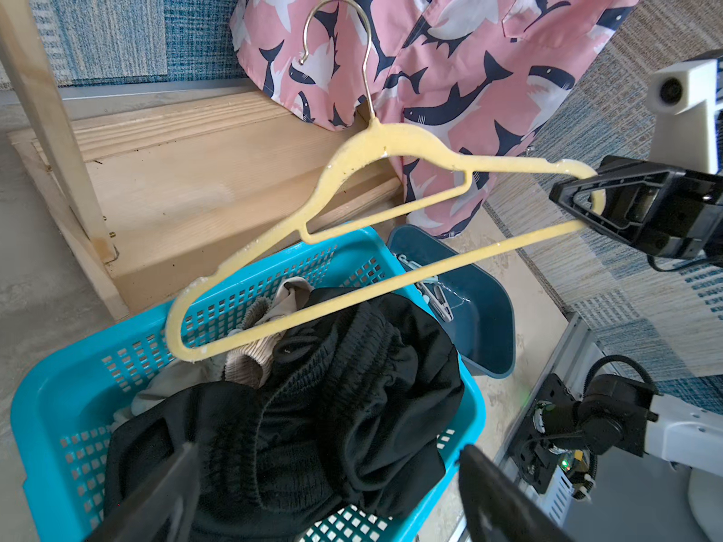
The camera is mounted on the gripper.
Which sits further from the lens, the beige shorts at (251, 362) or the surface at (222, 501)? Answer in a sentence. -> Of the pair the surface at (222, 501) and the beige shorts at (251, 362), the one farther out is the beige shorts at (251, 362).
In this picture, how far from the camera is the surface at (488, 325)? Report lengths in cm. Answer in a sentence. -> Relative to the camera, the surface at (488, 325) sits at a depth of 50.8 centimeters.
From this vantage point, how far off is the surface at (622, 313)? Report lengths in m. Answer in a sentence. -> The distance between the lens and the surface at (622, 313) is 0.651 meters.
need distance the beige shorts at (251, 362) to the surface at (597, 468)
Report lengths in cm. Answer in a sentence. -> The segment joining the beige shorts at (251, 362) and the surface at (597, 468) has a length of 62.2 centimeters.
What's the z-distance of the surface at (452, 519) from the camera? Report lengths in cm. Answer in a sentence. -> Measured from the camera, the surface at (452, 519) is 39.5 centimeters away.
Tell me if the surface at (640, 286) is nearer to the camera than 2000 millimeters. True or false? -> true
